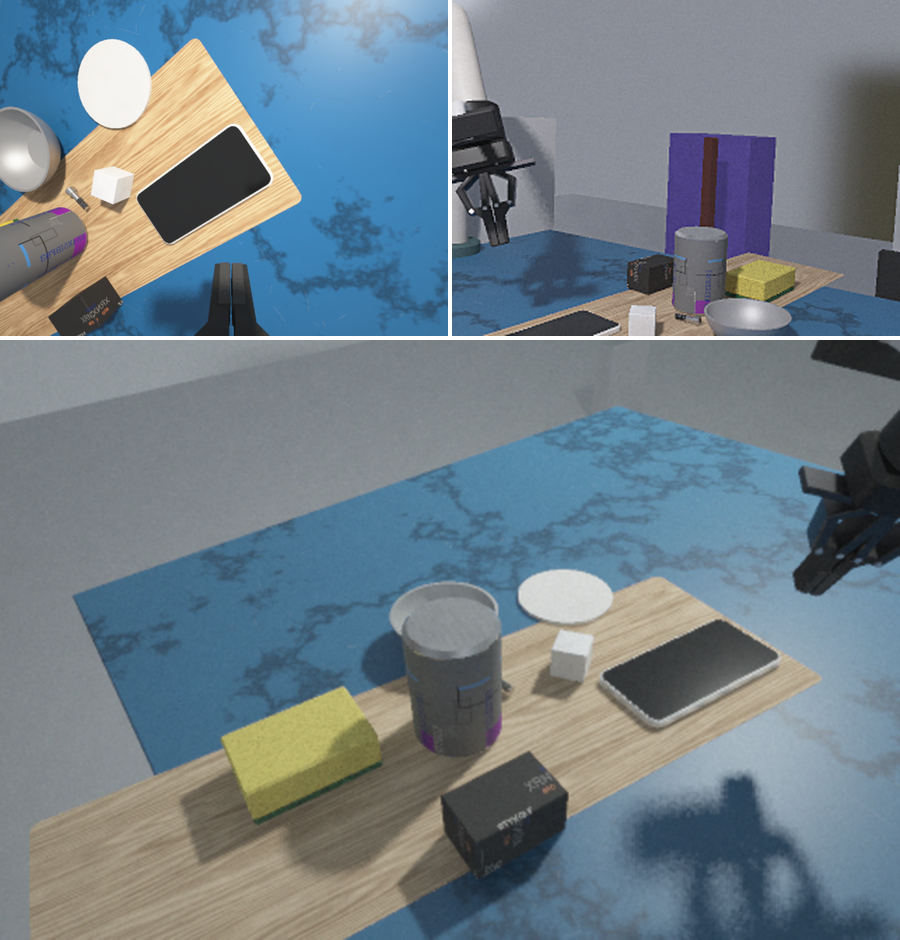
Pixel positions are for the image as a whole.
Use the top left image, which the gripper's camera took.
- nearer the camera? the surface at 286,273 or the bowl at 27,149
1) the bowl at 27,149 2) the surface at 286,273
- 2)
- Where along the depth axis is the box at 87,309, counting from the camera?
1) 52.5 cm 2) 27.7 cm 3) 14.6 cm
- 2)
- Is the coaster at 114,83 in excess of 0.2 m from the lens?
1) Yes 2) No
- 1)
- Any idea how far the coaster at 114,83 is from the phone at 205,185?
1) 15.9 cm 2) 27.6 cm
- 1)
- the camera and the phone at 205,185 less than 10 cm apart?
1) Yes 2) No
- 2)
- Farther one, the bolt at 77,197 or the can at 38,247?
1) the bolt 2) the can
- 1)
